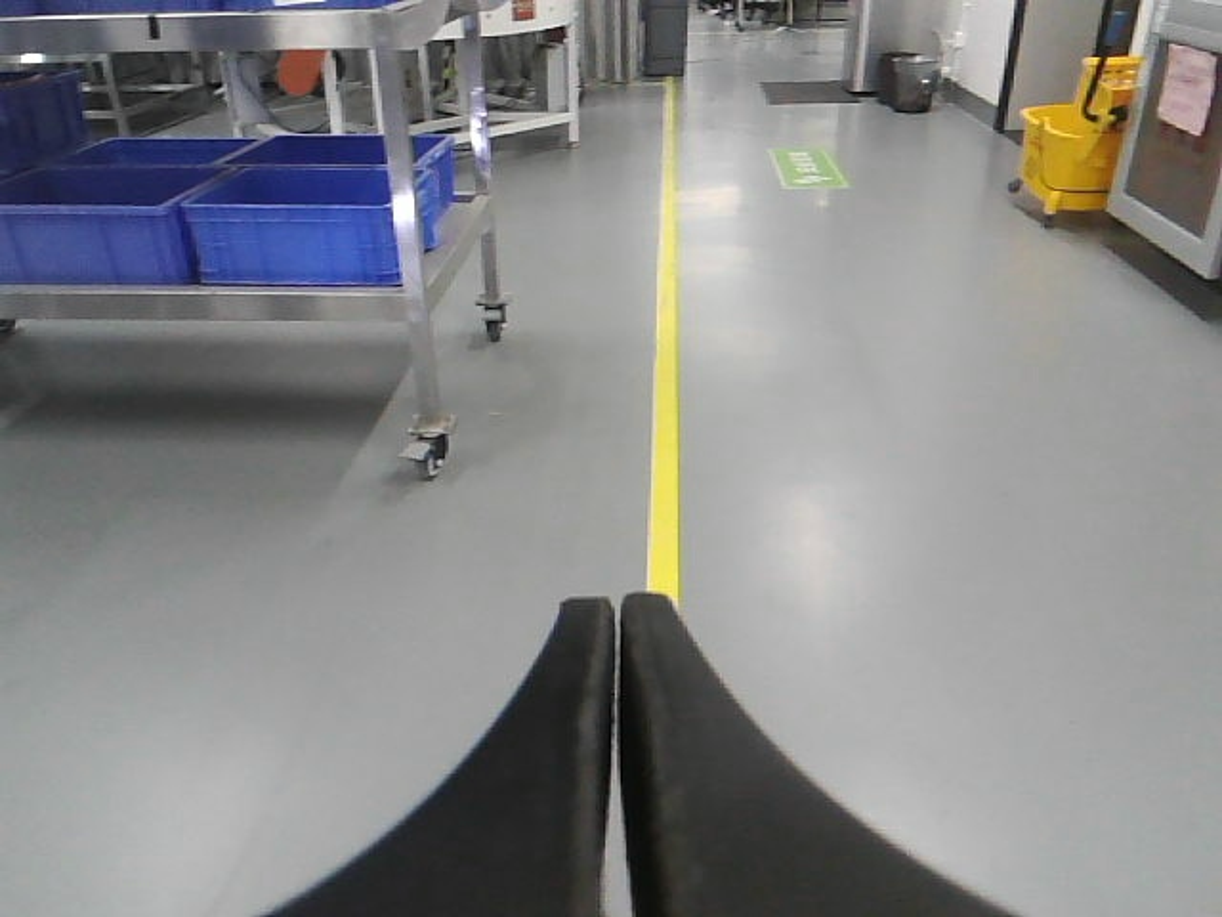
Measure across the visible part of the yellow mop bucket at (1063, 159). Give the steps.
Actual size ≈ 52.6 cm
Endpoints: (1050, 214), (1089, 59)
Size in pixels = √((1089 - 1050)² + (214 - 59)²) = 160 px
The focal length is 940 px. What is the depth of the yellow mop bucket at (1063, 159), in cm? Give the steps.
Depth = focal length × actual size / size in pixels = 940 × 52.6 / 160 = 309.0 cm
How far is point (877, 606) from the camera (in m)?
1.564
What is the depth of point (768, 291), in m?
2.893
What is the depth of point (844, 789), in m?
1.239
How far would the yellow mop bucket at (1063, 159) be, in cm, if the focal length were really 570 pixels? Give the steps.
Depth = focal length × actual size / size in pixels = 570 × 52.6 / 160 = 187.4 cm
